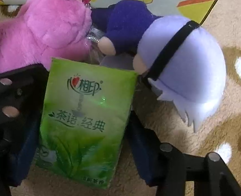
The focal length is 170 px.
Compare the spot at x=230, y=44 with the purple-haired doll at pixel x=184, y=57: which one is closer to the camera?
The purple-haired doll at pixel x=184, y=57
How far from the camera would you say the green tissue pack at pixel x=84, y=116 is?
Roughly 0.096 meters
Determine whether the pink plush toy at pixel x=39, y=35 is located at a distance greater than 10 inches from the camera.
No
